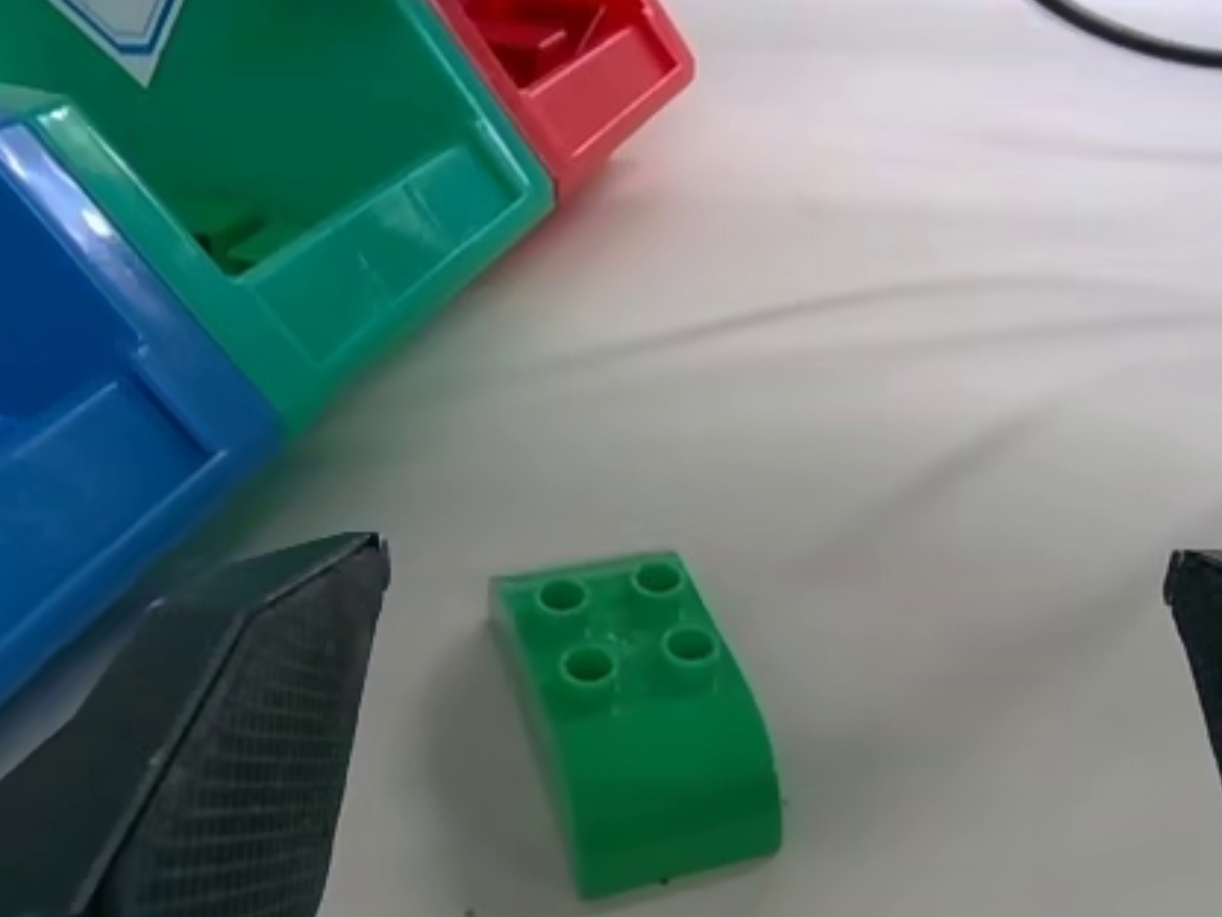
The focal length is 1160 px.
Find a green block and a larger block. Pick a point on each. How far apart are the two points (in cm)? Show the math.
Green block: pixel (650, 736), depth: about 15.5 cm
Larger block: pixel (116, 427), depth: about 16.2 cm
Gap in the image plane: about 8.7 cm
Depth gap = 16.2 - 15.5 = 0.7 cm
Total distance = sqrt(gap in the image plane^2 + depth gap^2) = sqrt(8.7^2 + 0.7^2) = 8.7 cm
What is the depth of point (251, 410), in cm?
17.9
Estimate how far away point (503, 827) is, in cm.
16.2
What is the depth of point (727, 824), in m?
0.154
